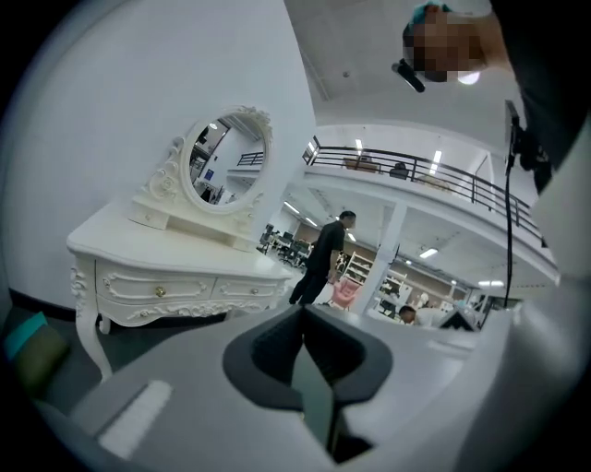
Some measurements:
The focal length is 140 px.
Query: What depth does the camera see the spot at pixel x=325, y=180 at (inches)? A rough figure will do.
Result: 119
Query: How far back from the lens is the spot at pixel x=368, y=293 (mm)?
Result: 2116
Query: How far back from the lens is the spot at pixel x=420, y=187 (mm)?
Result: 1938
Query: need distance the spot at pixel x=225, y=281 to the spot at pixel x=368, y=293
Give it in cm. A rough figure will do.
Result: 233
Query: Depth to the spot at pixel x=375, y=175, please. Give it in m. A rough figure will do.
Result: 2.41
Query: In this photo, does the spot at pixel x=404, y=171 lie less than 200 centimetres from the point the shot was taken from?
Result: No
